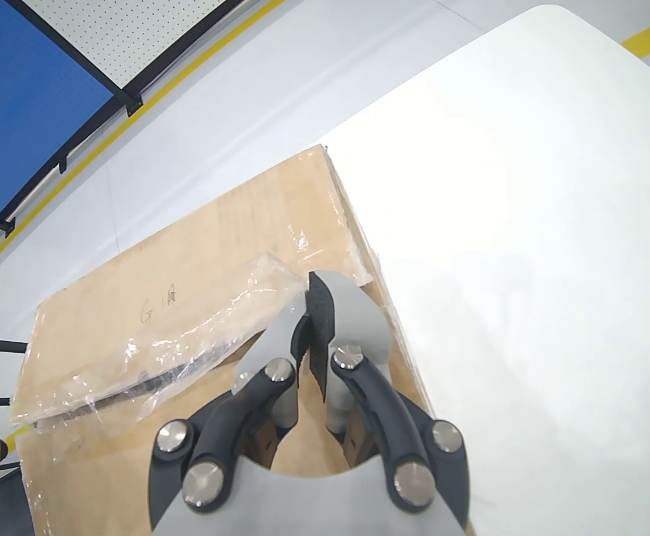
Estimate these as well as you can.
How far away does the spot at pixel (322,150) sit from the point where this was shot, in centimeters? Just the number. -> 18.4
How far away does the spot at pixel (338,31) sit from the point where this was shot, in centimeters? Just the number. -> 143.5
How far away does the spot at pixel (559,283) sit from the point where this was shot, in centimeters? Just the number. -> 25.8
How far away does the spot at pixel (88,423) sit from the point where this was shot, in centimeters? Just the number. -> 16.9
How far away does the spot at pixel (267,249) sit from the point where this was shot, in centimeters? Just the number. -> 16.0
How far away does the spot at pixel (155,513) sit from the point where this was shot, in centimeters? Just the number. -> 5.4
